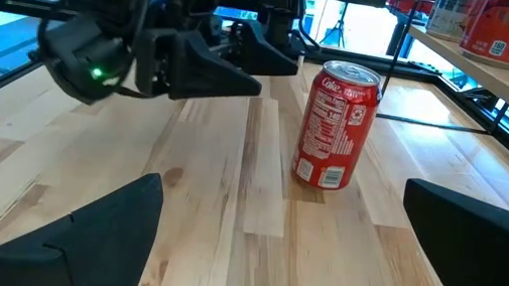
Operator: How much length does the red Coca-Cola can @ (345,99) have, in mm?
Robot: 129 mm
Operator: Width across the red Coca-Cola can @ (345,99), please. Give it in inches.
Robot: 2.4 in
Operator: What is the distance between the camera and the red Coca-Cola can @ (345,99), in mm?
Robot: 285 mm
